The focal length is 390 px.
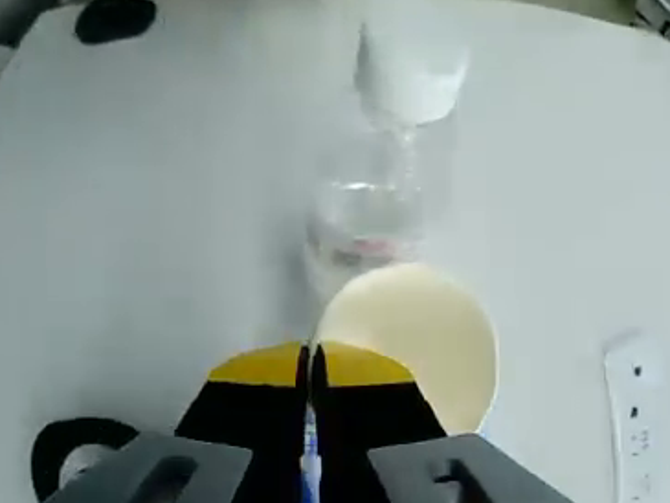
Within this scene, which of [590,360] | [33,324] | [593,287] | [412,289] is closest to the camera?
[412,289]

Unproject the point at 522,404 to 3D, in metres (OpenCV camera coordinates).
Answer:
(0.123, 0.108, 0.224)

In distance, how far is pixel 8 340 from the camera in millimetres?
200

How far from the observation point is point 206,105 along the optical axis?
11.63 inches

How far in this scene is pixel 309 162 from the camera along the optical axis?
0.924 feet

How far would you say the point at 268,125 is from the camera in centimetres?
29.2

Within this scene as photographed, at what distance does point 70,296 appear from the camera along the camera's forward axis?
8.72 inches

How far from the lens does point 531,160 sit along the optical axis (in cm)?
30.4

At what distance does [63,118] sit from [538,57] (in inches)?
20.22

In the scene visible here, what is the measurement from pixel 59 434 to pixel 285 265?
0.190 metres

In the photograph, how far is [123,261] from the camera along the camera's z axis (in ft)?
0.777

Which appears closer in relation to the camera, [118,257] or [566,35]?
[118,257]

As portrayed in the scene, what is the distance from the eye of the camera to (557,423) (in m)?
0.219

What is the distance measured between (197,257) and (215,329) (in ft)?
0.164

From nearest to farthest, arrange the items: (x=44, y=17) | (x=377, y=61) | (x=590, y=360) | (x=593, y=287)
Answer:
(x=377, y=61) < (x=590, y=360) < (x=593, y=287) < (x=44, y=17)

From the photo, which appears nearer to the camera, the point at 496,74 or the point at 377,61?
the point at 377,61

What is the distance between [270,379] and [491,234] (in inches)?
8.86

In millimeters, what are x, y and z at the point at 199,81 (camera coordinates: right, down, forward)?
(-121, -147, 305)

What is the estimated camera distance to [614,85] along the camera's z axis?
0.371 meters

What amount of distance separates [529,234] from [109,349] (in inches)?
12.04

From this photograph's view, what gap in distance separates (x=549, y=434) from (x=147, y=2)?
21.22 inches

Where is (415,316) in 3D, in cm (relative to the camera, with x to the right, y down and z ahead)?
(2.8, 2.4, 13.5)

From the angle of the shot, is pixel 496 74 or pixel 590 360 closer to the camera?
pixel 590 360
